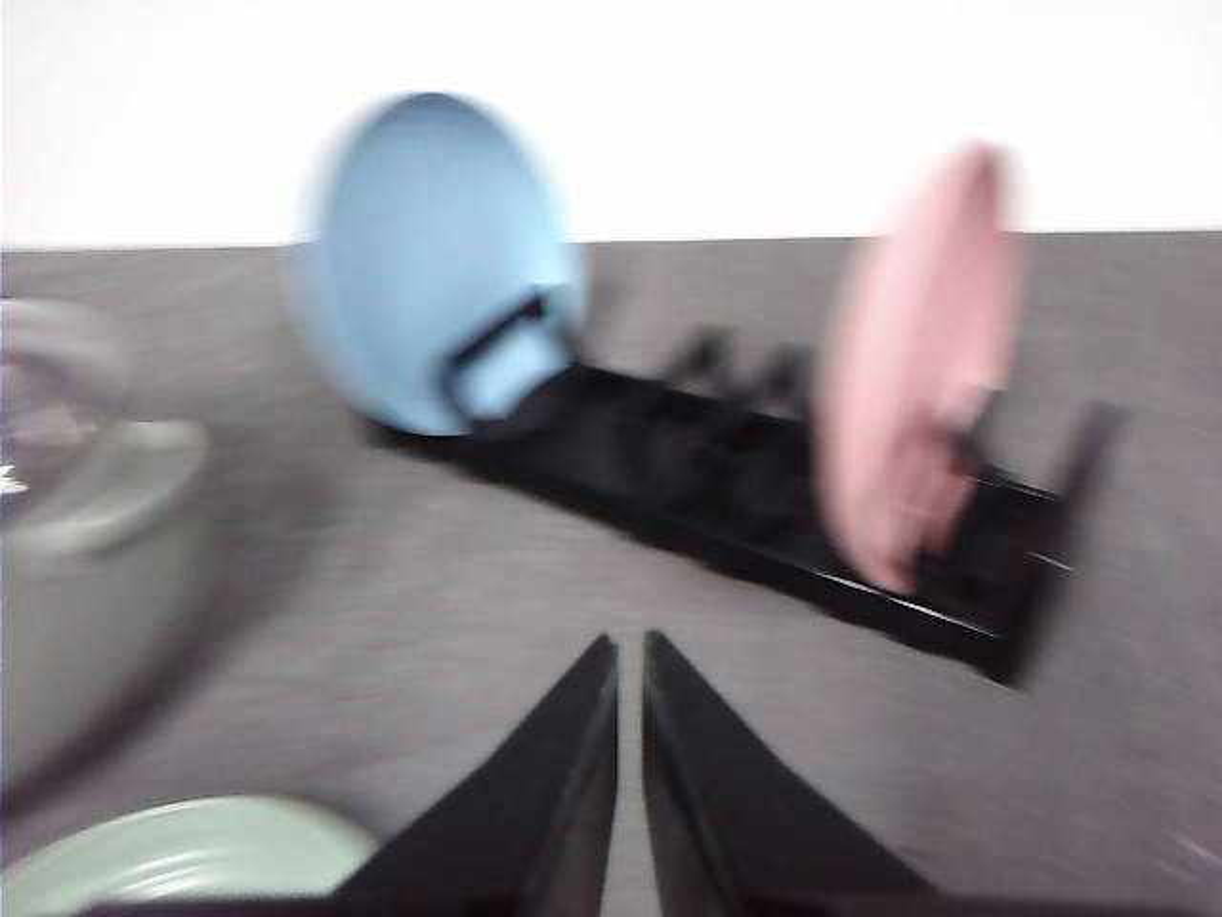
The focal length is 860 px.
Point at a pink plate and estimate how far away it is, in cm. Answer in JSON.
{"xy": [930, 358], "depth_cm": 41.7}
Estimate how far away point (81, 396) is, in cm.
35.8
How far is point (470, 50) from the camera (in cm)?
68.7
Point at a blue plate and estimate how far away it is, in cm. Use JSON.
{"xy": [440, 239], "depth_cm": 53.5}
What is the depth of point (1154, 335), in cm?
57.9
